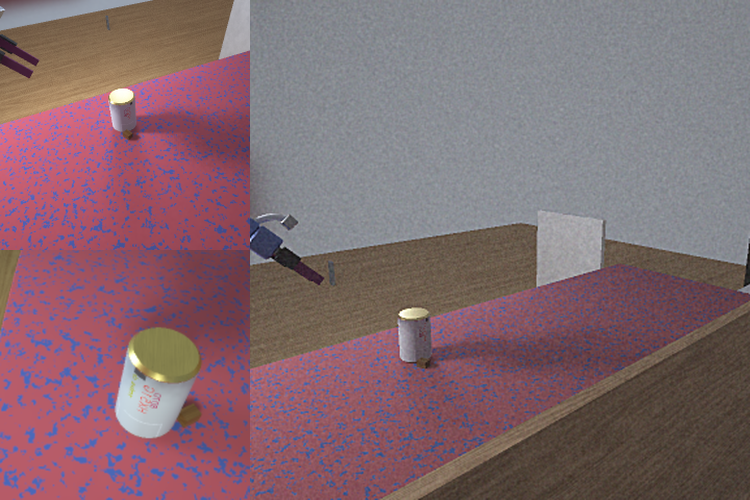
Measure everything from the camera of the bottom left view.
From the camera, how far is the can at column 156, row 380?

11.5in

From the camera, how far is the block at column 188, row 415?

15.1in

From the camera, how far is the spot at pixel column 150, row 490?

13.0in

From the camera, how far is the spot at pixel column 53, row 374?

16.3in

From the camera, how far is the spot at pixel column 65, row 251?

24.4in

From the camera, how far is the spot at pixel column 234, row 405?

16.7in

